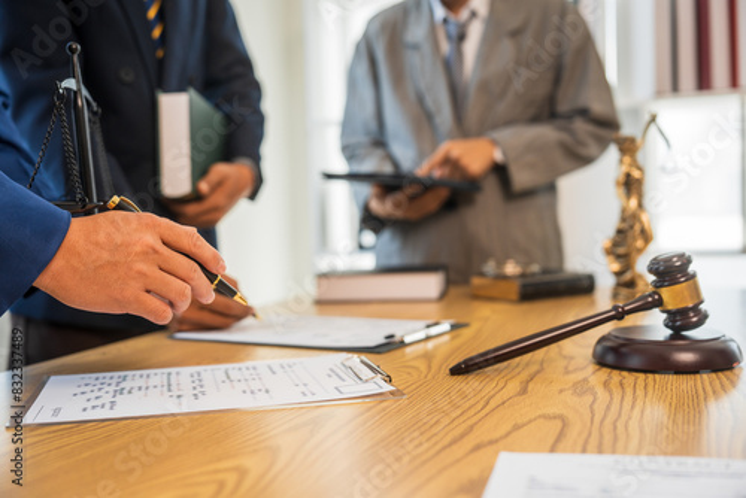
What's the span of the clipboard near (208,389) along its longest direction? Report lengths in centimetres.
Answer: 31.3 centimetres
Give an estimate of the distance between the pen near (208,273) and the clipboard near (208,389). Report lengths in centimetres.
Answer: 10.1 centimetres
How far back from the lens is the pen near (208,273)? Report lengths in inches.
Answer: 37.7 inches
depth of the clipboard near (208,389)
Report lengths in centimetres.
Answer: 93.9 centimetres
